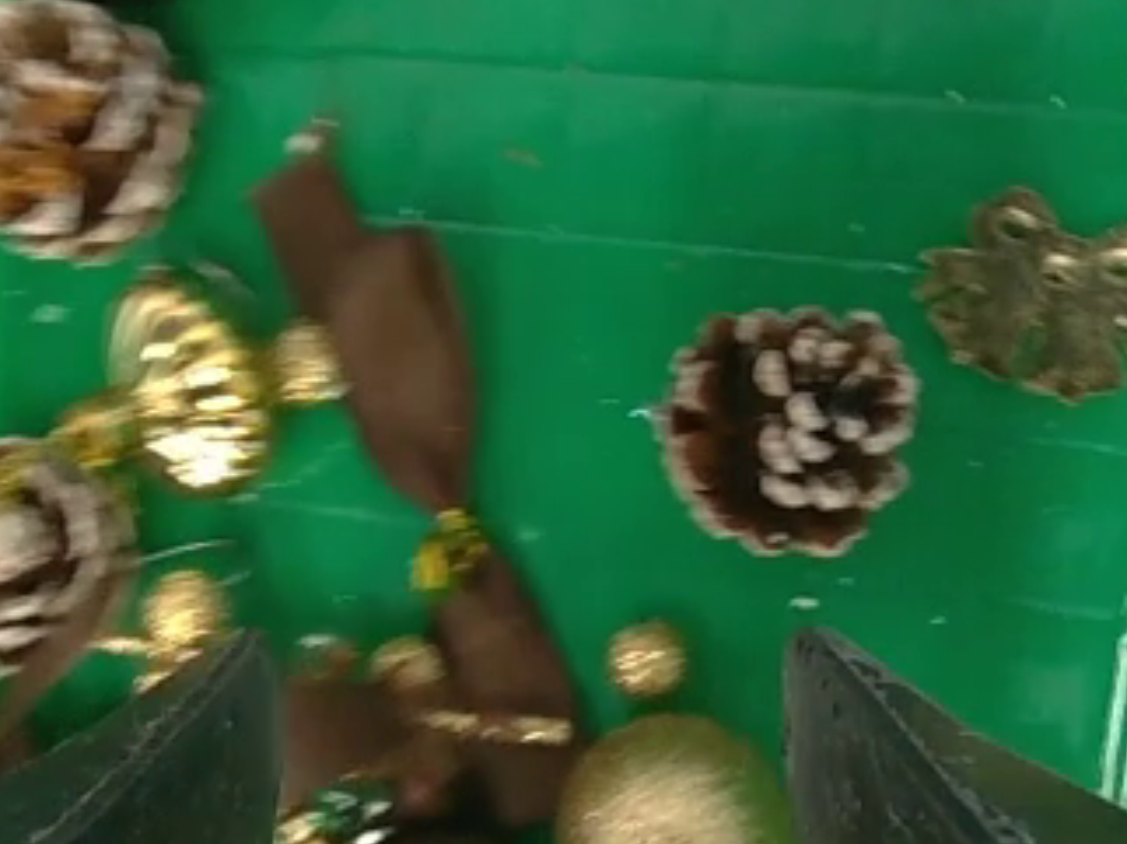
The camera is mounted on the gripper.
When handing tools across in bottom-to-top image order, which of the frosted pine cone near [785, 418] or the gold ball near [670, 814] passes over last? the frosted pine cone
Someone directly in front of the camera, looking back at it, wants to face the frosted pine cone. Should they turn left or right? left
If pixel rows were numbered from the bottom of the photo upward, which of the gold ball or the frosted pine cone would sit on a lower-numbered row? the gold ball
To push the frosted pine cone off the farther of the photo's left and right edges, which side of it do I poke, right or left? right
